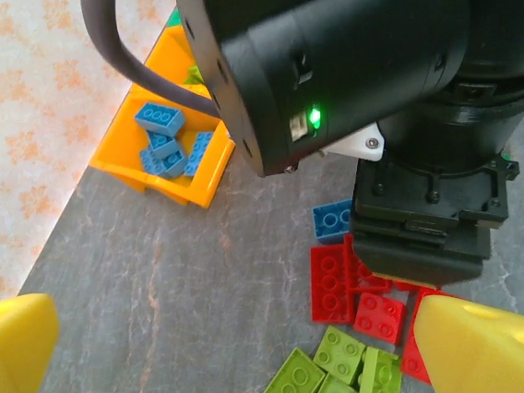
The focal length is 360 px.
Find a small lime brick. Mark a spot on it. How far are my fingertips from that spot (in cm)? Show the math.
Where the fingertips would meet: pixel (235, 311), depth: about 9.4 cm
Small lime brick: pixel (339, 355), depth: about 28.1 cm
Ahead = object depth - fingertip depth = 28.1 - 9.4 = 18.7 cm
Right of the fingertips: about 8.3 cm
Down from the fingertips: about 10.5 cm
Straight-line distance = sqrt(ahead^2 + right^2 + down^2) = sqrt(18.7^2 + 8.3^2 + 10.5^2) = 23.0 cm
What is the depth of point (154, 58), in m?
0.532
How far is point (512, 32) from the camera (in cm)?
10.3
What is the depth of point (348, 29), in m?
0.080
